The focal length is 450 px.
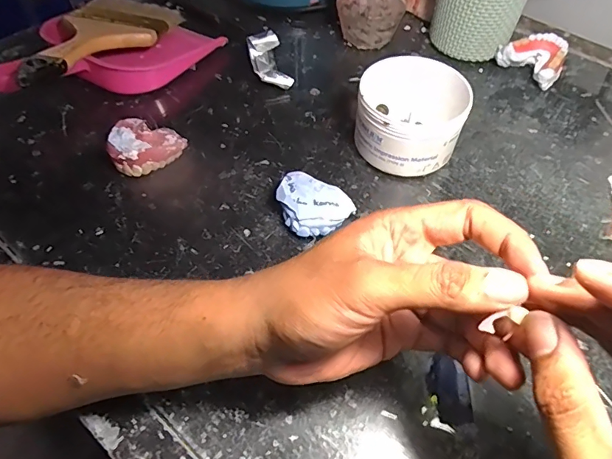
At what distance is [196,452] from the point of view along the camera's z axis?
26.7 centimetres

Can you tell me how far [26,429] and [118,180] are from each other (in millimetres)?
900

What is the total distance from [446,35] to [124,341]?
44.1 cm

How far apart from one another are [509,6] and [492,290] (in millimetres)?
377

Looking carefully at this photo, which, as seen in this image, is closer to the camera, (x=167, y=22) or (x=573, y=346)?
(x=573, y=346)

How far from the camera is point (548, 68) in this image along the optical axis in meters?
0.451

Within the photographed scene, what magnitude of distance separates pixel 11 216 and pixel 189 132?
16.1 cm

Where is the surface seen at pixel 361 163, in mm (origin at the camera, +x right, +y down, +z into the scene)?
(50, -59, 403)

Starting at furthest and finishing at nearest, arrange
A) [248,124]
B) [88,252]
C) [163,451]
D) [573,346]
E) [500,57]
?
[500,57] → [248,124] → [88,252] → [163,451] → [573,346]

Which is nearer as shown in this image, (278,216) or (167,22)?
(278,216)

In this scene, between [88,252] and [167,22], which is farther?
[167,22]

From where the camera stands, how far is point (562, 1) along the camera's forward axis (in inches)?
21.01

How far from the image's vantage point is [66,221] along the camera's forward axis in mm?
362

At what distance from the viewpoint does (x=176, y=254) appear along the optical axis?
0.345 meters

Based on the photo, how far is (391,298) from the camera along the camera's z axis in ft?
0.618

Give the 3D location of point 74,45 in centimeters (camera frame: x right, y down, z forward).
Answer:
(-21.2, -16.9, 41.7)

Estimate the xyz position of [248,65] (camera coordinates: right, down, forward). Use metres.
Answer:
(-0.061, -0.172, 0.474)

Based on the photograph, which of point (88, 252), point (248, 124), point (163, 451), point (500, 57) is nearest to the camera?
point (163, 451)

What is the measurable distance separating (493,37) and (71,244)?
44.5 centimetres

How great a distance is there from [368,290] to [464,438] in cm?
14.4

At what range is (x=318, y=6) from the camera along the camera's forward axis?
21.46 inches

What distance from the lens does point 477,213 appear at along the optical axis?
0.702ft

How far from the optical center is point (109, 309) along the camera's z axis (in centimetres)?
22.8
